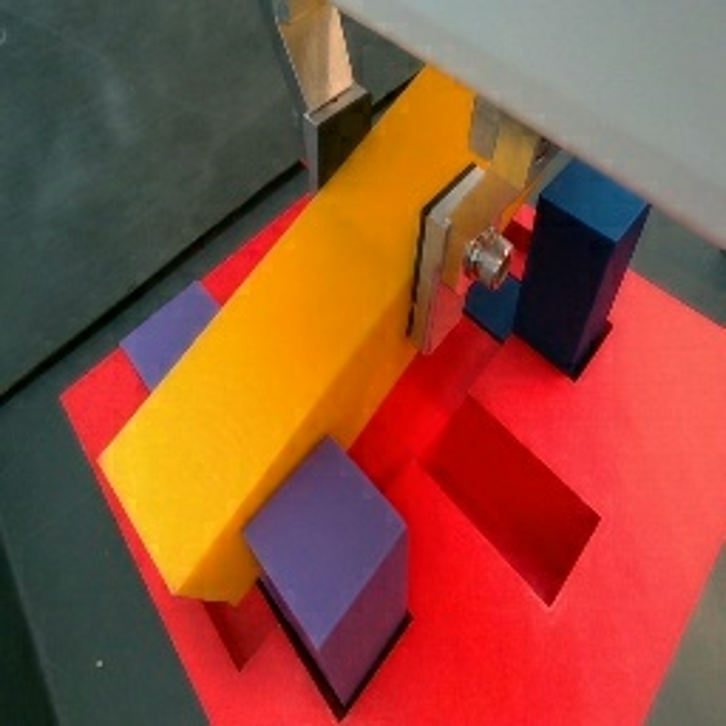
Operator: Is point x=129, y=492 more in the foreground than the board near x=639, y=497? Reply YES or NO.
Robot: YES
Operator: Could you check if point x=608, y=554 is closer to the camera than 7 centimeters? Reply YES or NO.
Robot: NO
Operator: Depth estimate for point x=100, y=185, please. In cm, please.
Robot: Maybe 30.1 centimeters.
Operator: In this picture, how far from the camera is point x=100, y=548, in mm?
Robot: Roughly 228 millimeters from the viewpoint.
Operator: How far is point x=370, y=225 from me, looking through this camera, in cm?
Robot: I'd estimate 12.6 centimeters.
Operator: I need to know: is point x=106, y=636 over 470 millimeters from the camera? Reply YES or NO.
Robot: NO
